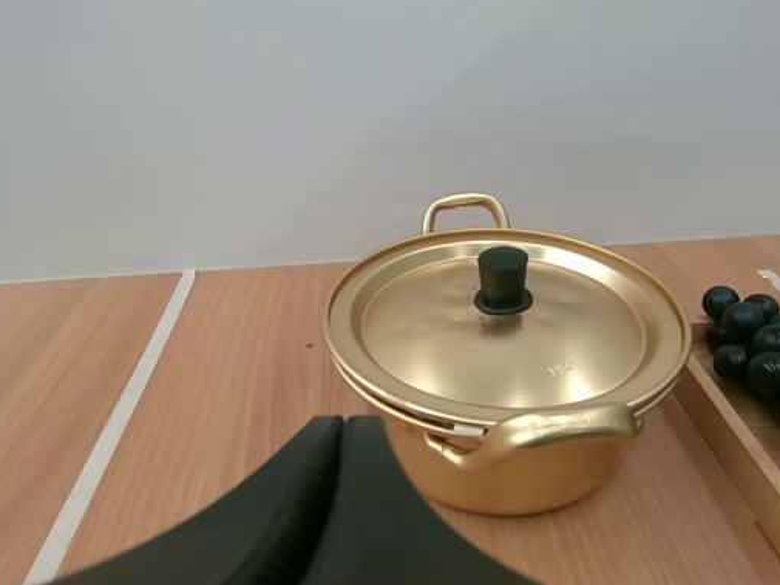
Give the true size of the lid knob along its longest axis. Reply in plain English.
around 3.1 cm

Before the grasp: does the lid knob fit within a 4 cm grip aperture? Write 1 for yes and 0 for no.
1

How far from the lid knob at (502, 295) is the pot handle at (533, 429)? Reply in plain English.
My estimate is 8.8 cm.

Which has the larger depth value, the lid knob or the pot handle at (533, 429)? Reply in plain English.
Probably the lid knob.

